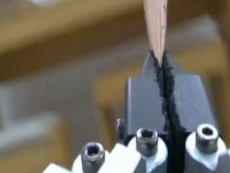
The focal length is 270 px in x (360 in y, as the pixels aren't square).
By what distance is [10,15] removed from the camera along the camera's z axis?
1.235 meters

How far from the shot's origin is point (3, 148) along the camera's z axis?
1.170 meters

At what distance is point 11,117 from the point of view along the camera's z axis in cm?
170.5

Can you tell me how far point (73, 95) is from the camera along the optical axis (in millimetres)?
1656

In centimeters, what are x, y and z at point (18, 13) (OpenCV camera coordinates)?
(-42.7, -24.4, 122.8)

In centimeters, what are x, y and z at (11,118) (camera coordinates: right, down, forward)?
(-62.8, 14.5, 170.5)

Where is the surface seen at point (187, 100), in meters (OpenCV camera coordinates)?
(0.030, 0.004, 0.108)

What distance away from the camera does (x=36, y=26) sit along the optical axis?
1185 mm

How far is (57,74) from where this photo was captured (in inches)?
64.92

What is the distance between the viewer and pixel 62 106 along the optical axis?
167.0 centimetres

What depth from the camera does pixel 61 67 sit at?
164.5 cm

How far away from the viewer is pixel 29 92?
1.681 meters
